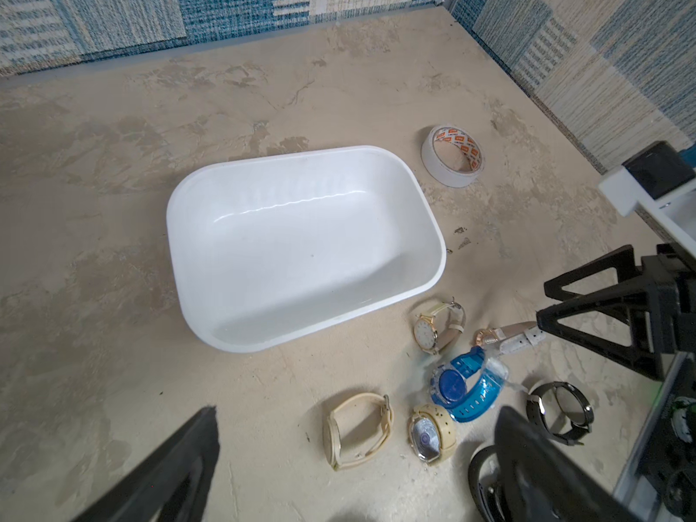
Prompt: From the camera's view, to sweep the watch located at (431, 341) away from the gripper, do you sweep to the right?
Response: Yes.

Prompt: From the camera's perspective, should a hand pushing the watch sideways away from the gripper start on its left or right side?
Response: Left.

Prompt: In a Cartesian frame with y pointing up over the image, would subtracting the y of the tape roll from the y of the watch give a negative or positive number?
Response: Negative.

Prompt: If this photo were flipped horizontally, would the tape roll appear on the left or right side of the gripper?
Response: Left.

